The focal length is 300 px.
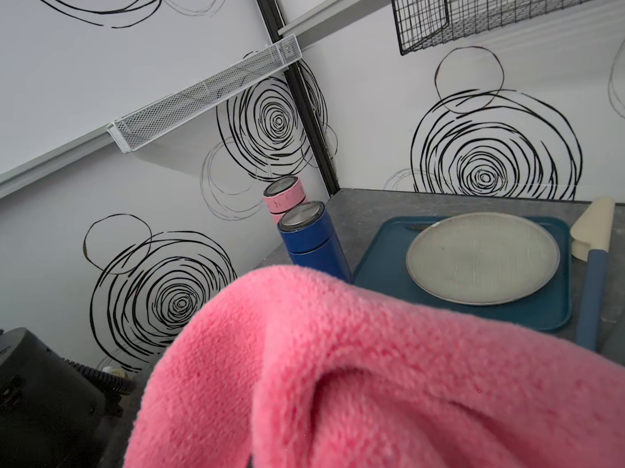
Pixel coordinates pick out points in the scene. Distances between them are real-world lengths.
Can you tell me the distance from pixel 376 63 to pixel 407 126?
0.486 feet

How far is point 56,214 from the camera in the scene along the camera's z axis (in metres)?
0.53

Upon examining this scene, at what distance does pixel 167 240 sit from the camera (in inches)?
26.01

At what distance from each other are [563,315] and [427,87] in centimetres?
45.8

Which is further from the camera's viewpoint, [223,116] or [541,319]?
[223,116]

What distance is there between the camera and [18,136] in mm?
478

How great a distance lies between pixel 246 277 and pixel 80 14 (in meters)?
0.69

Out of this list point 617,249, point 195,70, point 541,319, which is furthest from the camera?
point 195,70

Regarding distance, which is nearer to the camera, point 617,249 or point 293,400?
point 293,400

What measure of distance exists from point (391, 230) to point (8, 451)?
1.950 feet

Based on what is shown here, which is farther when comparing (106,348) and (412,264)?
(106,348)

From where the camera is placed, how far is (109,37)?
0.54 meters

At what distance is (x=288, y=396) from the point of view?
0.208 feet

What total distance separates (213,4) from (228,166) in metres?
0.34

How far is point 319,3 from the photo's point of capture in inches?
26.02

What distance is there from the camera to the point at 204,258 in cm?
72.2

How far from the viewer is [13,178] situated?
47.0 centimetres

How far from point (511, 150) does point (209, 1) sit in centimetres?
70.1

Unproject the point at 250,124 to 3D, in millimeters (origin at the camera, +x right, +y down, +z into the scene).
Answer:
(-162, -263, 756)

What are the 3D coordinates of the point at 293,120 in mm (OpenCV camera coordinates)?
(-56, -304, 841)

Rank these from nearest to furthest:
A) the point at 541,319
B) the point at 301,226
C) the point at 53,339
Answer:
1. the point at 301,226
2. the point at 541,319
3. the point at 53,339

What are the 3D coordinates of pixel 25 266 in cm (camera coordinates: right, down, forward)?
(-50.6, 5.4, 50.7)

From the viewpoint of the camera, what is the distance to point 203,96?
2.045ft
